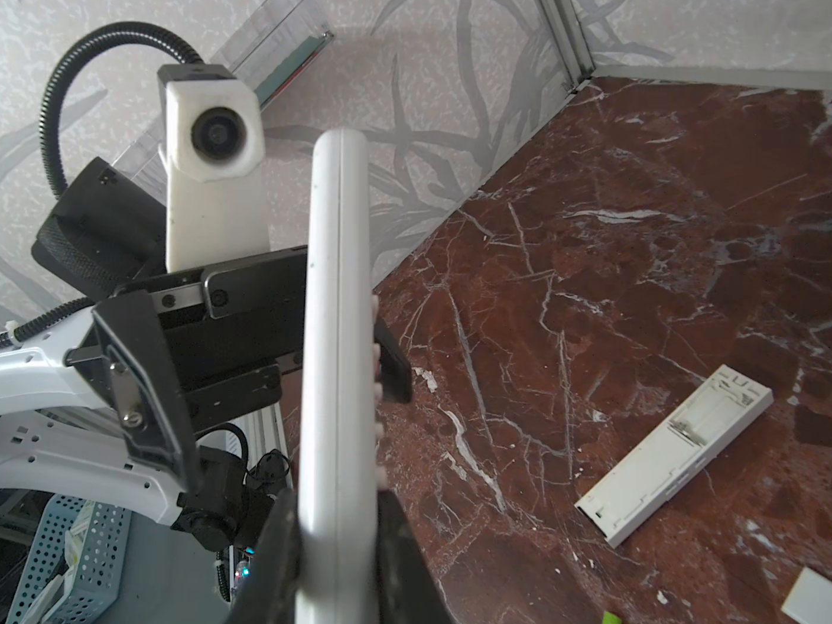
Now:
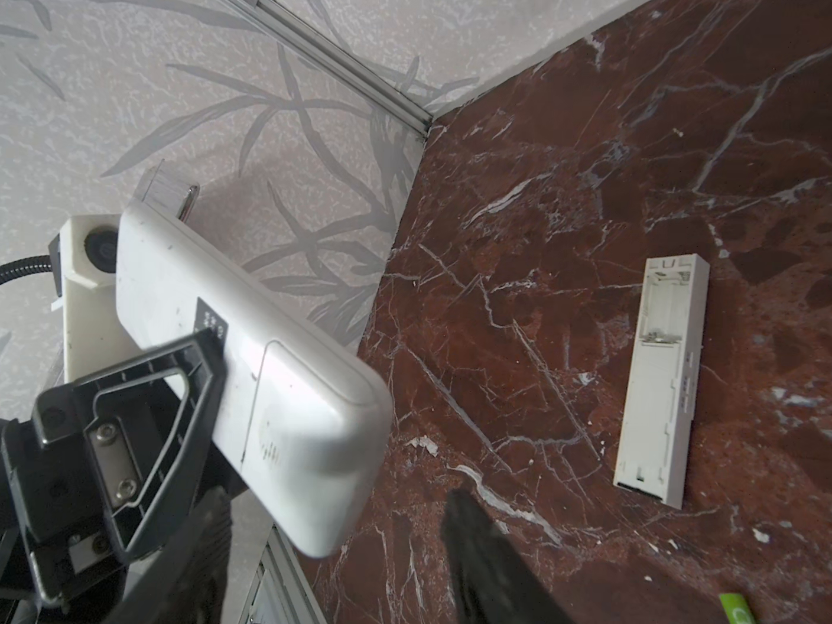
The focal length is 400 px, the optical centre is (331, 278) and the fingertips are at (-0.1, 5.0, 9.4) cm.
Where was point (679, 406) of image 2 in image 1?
[665, 488]
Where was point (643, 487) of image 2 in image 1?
[597, 521]
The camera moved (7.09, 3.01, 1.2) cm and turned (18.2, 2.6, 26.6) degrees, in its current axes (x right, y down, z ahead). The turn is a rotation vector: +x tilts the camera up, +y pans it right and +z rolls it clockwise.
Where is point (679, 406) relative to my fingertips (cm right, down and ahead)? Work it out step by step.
Same point in image 1: (665, 488)
Lens distortion: small, but non-square pixels can throw off triangulation
Depth ≈ 24.6 cm
Right of the camera ≈ 21.5 cm
Down from the camera ≈ 7.4 cm
From the fingertips = (right, down, depth) - fingertips = (21.5, 7.4, 24.6) - (-0.1, 5.0, 9.4) = (21.6, 2.4, 15.2) cm
Between the fingers? no
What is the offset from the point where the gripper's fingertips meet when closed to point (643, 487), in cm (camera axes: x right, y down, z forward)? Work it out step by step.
Same point in image 1: (597, 521)
Lens distortion: small, but non-square pixels can throw off triangulation
Depth ≈ 24.5 cm
Right of the camera ≈ 19.2 cm
Down from the camera ≈ 12.0 cm
From the fingertips = (right, down, depth) - fingertips = (19.2, 12.0, 24.5) - (-0.1, 5.0, 9.4) = (19.3, 7.0, 15.1) cm
Between the fingers? no
